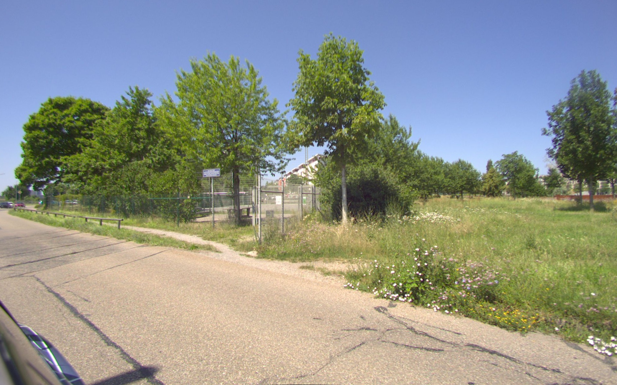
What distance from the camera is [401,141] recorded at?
96.1ft

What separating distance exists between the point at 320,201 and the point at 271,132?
520 cm

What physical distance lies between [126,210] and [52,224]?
5191 millimetres

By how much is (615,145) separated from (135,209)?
33501mm

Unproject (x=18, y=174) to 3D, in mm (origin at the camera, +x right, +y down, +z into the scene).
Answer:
(-36277, -2099, 40823)

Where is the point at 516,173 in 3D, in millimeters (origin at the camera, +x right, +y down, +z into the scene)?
(30769, -2512, 46360)

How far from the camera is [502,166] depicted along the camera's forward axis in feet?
155

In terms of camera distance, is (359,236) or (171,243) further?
(171,243)

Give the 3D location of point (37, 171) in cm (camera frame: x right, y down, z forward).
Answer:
(-3120, -231, 3754)

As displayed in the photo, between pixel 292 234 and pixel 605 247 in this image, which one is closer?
pixel 605 247

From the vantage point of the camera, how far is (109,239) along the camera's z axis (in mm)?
11962

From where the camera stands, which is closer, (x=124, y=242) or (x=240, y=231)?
(x=124, y=242)

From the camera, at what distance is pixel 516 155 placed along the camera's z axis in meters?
47.1

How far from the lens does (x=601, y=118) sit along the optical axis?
2035 centimetres

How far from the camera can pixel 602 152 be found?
2045 cm

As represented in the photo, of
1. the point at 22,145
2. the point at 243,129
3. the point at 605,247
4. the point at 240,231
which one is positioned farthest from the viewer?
the point at 22,145

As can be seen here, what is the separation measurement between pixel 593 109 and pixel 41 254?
92.5ft

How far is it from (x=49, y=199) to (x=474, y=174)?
76600 mm

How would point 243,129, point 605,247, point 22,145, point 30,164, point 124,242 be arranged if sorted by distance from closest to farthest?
1. point 605,247
2. point 124,242
3. point 243,129
4. point 30,164
5. point 22,145

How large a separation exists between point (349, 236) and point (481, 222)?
6.14m

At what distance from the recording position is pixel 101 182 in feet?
98.6

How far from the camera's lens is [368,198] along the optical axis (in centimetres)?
1349

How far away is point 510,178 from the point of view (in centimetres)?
4629
